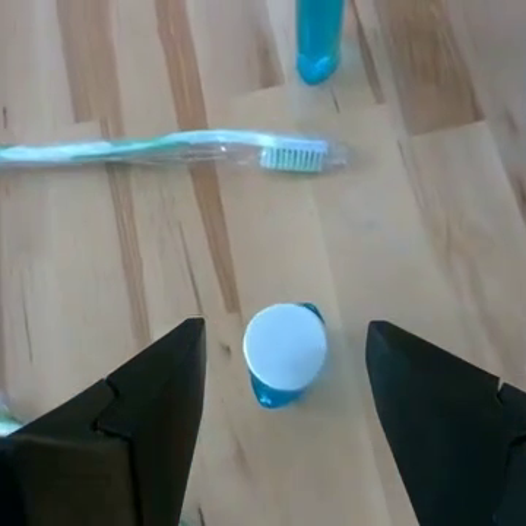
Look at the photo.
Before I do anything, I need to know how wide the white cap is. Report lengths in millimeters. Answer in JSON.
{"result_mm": 22}

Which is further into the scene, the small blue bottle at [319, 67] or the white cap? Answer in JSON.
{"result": "small blue bottle"}

